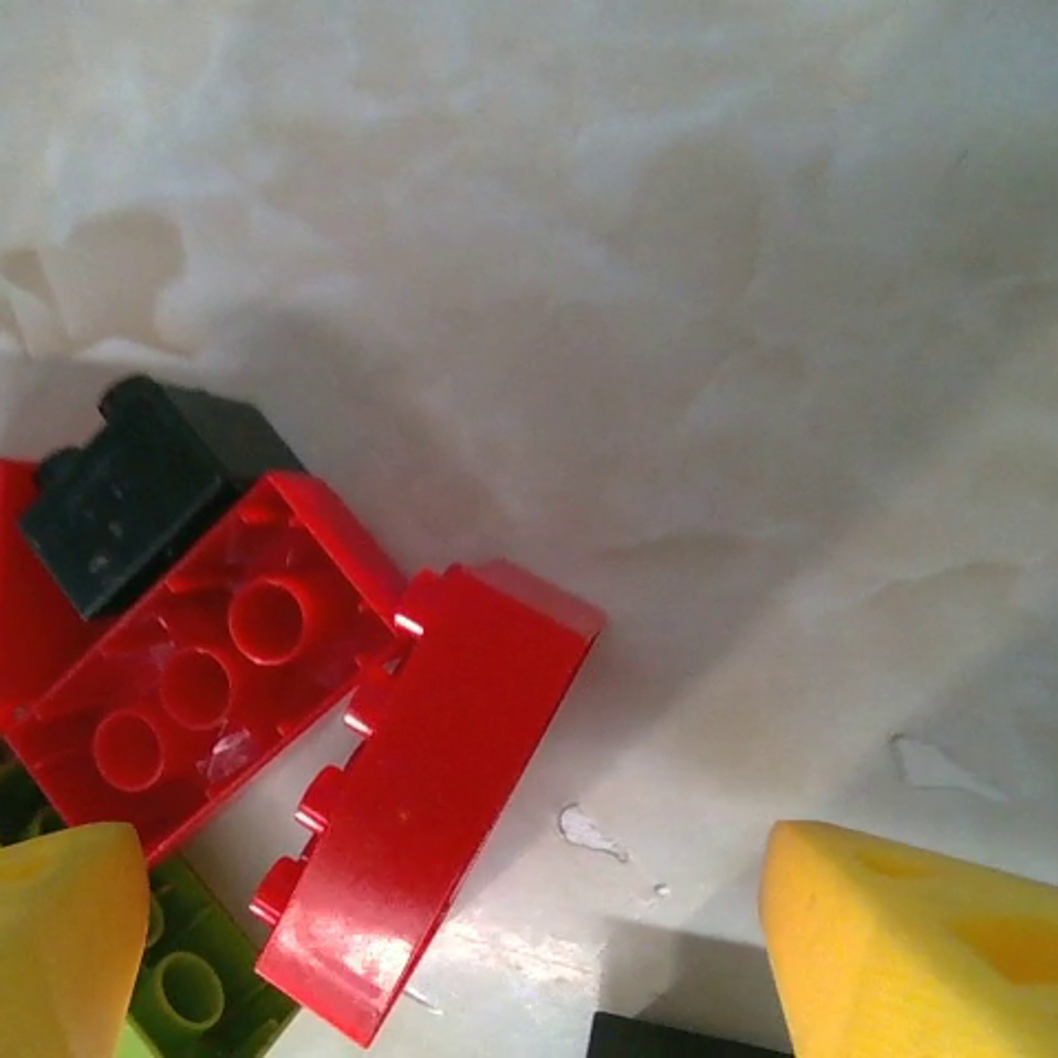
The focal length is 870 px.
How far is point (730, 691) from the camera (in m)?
0.132
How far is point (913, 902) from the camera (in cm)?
7.1
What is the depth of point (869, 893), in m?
0.073
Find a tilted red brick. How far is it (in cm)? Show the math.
Pixel: (428, 827)
Edges: (352, 758), (487, 832)
Apparent size = sqrt((487 - 352)^2 + (832 - 758)^2) = 154 px
Real size: about 2.0 cm
Distance from the camera = focal length * real size / apparent size = 870 * 2.0 / 154 = 11.3 cm
